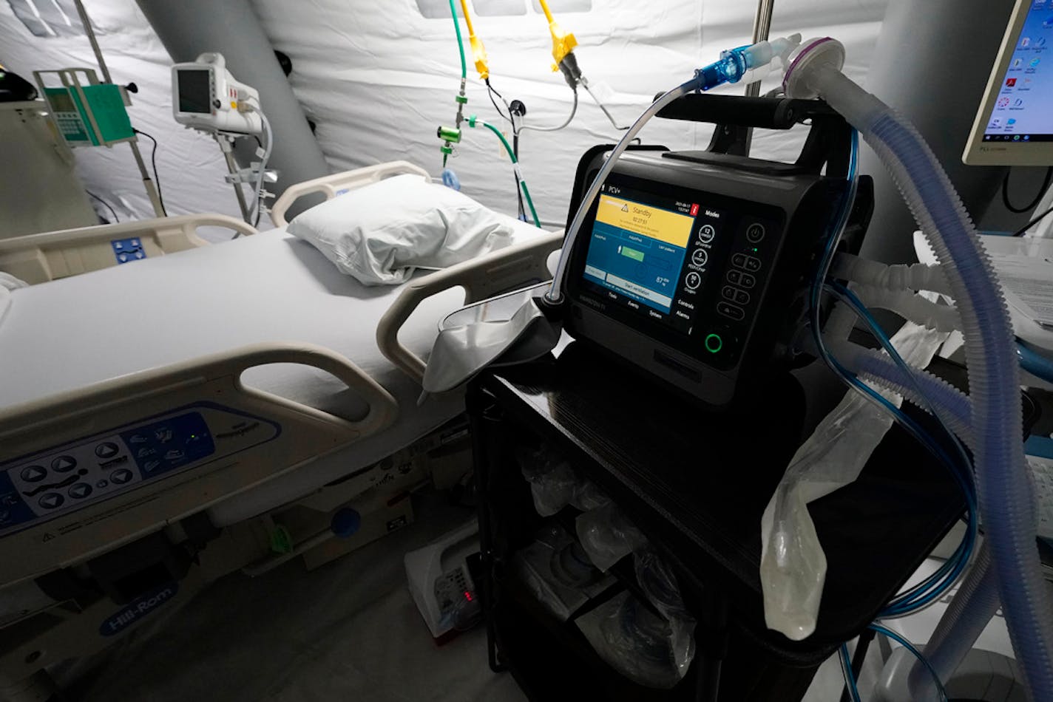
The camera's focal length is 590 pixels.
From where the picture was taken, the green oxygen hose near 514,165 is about 153 cm away.
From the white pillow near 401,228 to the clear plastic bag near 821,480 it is 103 cm.
